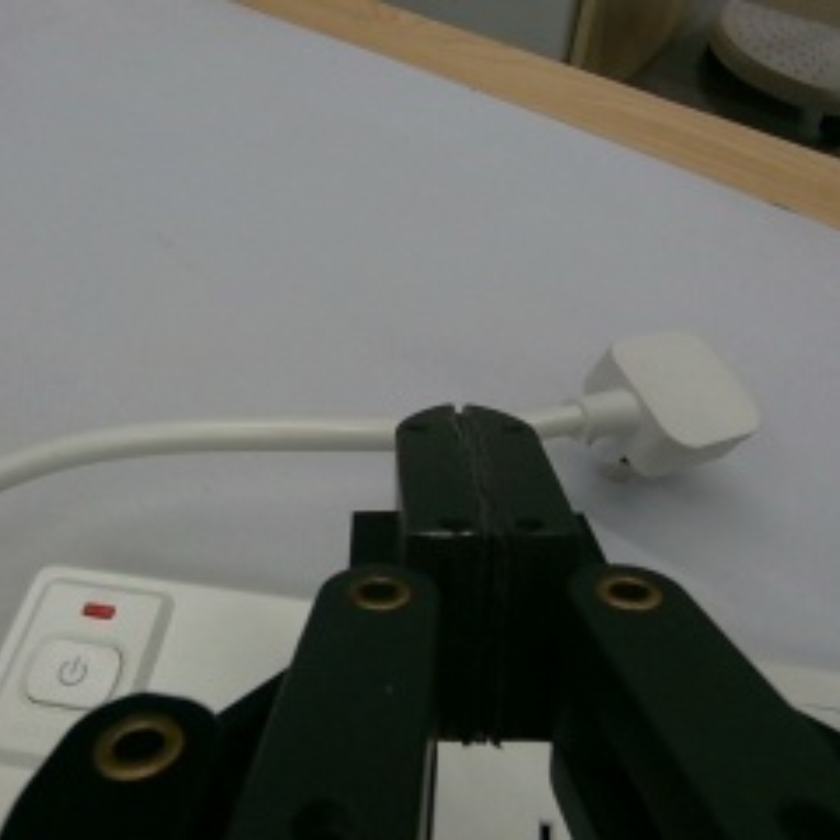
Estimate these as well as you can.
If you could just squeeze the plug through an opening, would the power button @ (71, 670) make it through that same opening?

yes

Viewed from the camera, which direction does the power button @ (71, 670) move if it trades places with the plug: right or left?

right

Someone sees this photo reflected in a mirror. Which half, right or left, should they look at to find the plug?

left

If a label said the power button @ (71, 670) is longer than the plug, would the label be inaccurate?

yes

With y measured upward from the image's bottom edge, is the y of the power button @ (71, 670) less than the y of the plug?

yes

